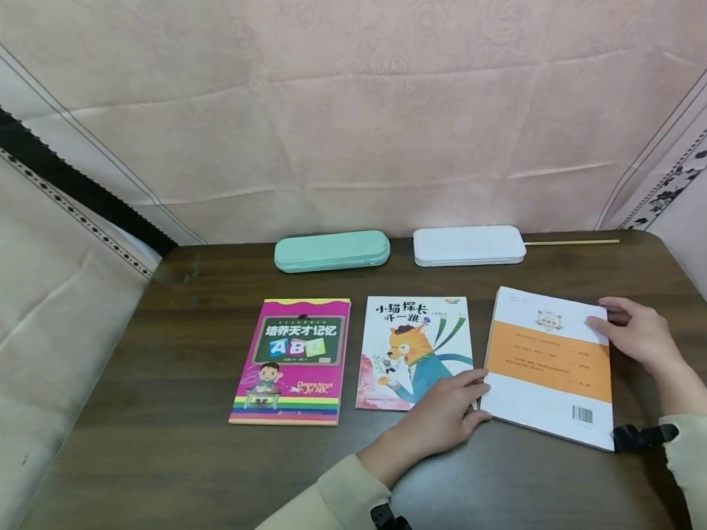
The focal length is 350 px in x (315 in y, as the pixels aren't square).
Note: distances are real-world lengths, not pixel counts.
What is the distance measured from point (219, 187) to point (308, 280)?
0.235 metres

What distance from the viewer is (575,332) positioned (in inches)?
20.73

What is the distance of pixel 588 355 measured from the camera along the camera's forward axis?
0.501 meters

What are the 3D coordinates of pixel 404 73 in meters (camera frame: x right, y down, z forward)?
(0.062, -0.258, 0.422)

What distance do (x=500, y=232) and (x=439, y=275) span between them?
0.514ft

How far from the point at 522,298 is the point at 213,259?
60.8 cm

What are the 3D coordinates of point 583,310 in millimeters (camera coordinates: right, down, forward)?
(375, 82, 548)

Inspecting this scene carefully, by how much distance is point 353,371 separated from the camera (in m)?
0.539

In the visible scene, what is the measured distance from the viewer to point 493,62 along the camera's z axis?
39.9 centimetres

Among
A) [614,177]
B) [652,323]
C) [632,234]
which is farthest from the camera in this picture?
[632,234]

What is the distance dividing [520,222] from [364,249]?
312 mm

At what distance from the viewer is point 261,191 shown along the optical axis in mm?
615

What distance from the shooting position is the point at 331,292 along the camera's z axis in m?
0.638

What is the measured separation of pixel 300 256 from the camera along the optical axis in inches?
26.26

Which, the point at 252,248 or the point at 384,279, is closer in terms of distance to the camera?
the point at 384,279

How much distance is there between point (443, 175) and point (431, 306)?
0.802ft

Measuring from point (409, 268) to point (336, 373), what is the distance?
254 millimetres

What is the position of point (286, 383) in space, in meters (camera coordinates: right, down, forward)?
(-0.101, 0.198, 0.532)

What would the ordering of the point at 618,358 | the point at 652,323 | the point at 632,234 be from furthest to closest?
the point at 632,234
the point at 618,358
the point at 652,323

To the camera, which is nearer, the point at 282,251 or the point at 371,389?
the point at 371,389

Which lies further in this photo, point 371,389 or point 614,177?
point 614,177

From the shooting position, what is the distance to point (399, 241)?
70.1 centimetres

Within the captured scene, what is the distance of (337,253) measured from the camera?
0.660 m
